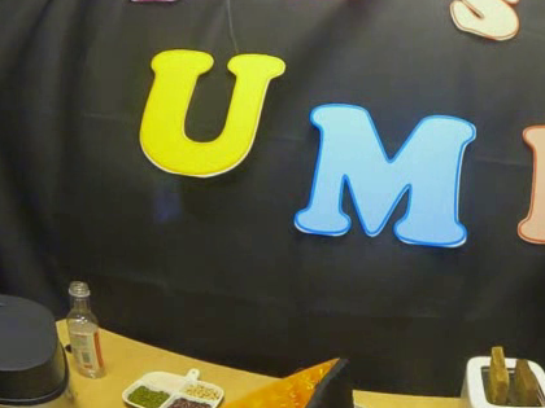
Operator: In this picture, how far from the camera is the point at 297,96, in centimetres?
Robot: About 90.8 centimetres
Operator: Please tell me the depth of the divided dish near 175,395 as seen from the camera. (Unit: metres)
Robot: About 0.695 metres
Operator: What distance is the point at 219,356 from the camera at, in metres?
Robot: About 0.911 metres
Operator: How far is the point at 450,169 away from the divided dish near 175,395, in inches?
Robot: About 30.4 inches
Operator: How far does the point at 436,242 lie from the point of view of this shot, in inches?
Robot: About 32.5 inches
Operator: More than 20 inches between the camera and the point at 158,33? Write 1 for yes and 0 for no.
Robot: 1
